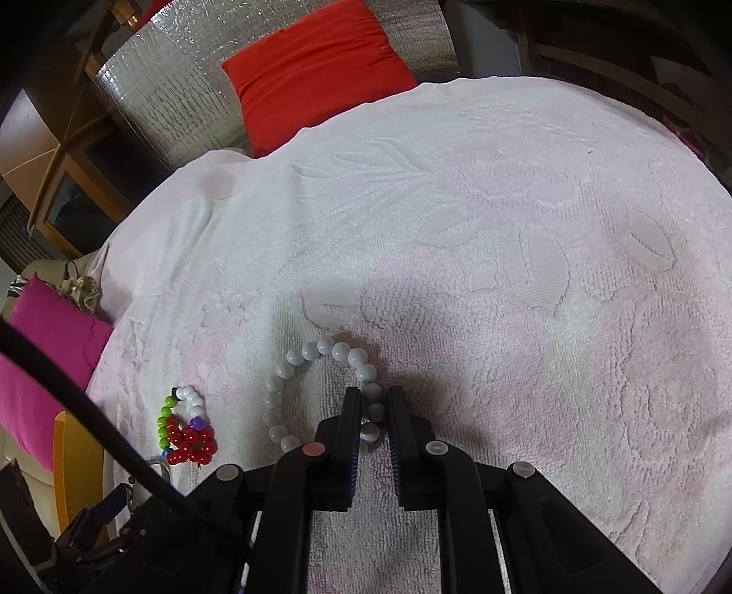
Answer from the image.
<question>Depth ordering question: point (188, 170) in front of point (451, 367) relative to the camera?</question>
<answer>No.</answer>
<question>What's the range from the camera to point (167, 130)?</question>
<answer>56.5 cm.</answer>
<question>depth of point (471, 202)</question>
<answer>16.2 cm.</answer>
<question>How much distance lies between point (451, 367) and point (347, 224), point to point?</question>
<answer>12.6 cm.</answer>
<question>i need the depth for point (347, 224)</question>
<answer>19.2 cm.</answer>
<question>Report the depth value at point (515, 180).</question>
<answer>16.1 cm.</answer>
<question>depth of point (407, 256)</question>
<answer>15.7 cm.</answer>
